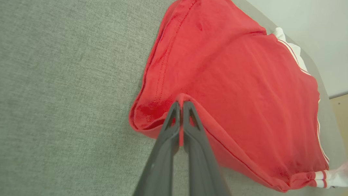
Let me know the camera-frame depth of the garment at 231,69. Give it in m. around 0.249m
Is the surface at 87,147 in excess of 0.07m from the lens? yep
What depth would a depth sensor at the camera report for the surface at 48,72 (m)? around 0.129m
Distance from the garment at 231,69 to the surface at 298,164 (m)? around 0.224m
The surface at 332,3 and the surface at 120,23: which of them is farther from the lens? the surface at 332,3
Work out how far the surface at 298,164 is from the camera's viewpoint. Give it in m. around 0.278m
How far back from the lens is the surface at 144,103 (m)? around 0.158m
